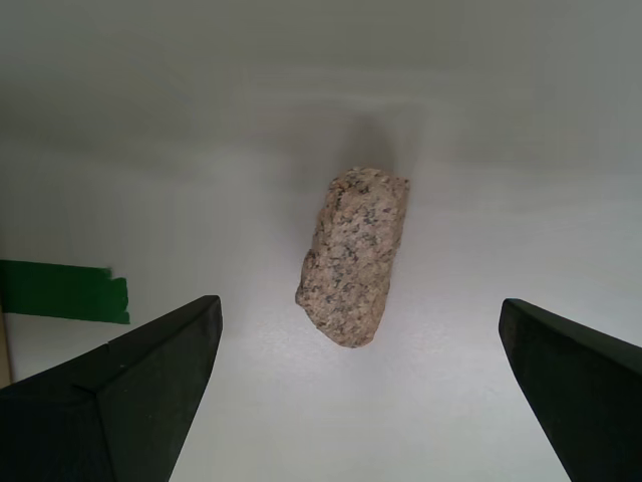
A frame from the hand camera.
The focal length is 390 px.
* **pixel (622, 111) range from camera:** 131 millimeters
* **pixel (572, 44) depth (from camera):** 126 millimeters
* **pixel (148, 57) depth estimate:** 141 millimeters
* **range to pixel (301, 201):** 151 millimeters
